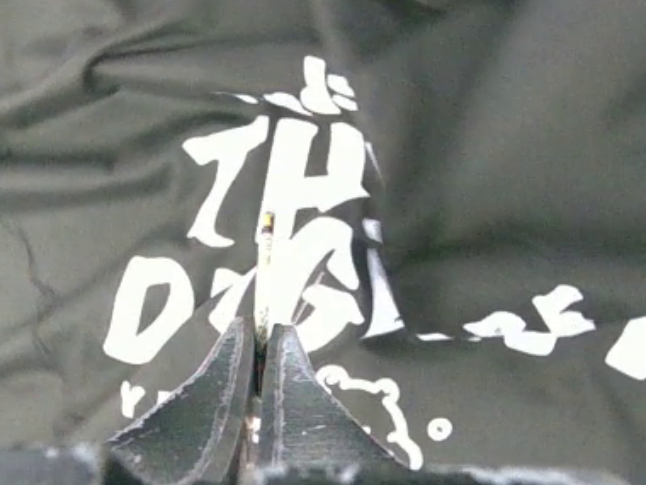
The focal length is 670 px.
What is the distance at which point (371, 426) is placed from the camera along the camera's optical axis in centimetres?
22.2

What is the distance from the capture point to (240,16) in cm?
23.6

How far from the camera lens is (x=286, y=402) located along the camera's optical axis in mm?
95

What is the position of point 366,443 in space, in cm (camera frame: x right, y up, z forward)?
(0.5, -2.5, 8.1)

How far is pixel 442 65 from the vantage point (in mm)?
178

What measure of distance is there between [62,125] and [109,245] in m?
0.052

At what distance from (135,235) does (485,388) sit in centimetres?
14.0

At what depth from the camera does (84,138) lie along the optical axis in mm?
258

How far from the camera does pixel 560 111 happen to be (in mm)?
174

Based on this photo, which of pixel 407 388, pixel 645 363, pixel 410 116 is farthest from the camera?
pixel 407 388

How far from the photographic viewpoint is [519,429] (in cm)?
21.2

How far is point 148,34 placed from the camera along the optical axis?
0.787 feet

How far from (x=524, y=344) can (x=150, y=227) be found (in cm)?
14.2

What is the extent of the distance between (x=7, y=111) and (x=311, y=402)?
0.215 meters

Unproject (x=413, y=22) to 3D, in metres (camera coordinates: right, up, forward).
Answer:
(0.027, 0.064, 0.198)

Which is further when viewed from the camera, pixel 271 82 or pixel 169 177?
pixel 169 177

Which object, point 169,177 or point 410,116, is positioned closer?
point 410,116

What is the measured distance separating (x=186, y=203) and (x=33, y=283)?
3.06 inches

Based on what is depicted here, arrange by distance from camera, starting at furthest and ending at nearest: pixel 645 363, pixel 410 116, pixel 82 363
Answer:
pixel 82 363
pixel 645 363
pixel 410 116

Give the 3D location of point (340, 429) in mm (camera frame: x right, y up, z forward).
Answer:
(2, -24, 86)

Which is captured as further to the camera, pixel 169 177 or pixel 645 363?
pixel 169 177

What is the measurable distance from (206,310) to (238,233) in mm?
30

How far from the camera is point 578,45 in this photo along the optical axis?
0.169 metres
